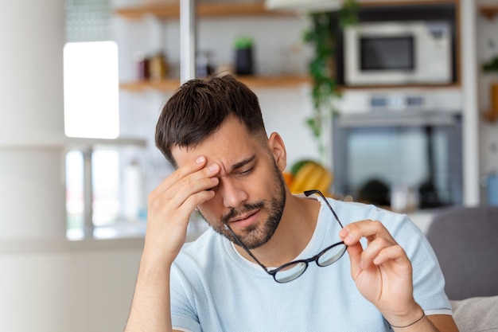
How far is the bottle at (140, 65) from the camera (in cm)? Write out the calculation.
Endpoints: (139, 50), (145, 80)
Physical size ~ 20.2 cm
Size in the image = sqrt((145 - 139)**2 + (80 - 50)**2) = 31 px
Focal length ~ 730 px
Distance = focal length * physical size / size in the image = 730 * 20.2 / 31 = 475.7 cm
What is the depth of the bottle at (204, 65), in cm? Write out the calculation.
Endpoints: (205, 50), (205, 77)
Physical size ~ 17.7 cm
Size in the image = 77 - 50 = 27 px
Distance = focal length * physical size / size in the image = 730 * 17.7 / 27 = 478.6 cm
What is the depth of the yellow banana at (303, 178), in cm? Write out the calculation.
Endpoints: (308, 161), (296, 193)
Physical size ~ 12.8 cm
Size in the image = sqrt((308 - 296)**2 + (193 - 161)**2) = 34 px
Distance = focal length * physical size / size in the image = 730 * 12.8 / 34 = 274.8 cm
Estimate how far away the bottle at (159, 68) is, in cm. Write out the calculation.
Endpoints: (158, 52), (160, 80)
Physical size ~ 19.1 cm
Size in the image = sqrt((160 - 158)**2 + (80 - 52)**2) = 28 px
Distance = focal length * physical size / size in the image = 730 * 19.1 / 28 = 498.0 cm
